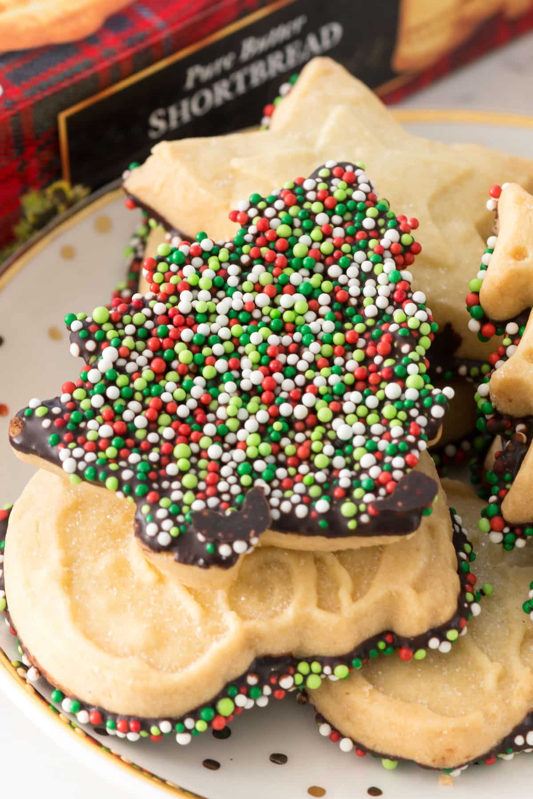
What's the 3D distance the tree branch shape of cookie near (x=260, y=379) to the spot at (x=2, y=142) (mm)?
66

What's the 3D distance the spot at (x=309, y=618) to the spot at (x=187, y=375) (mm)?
31

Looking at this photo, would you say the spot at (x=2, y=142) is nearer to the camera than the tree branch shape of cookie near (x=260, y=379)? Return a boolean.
False

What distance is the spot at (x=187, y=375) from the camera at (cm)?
16.7

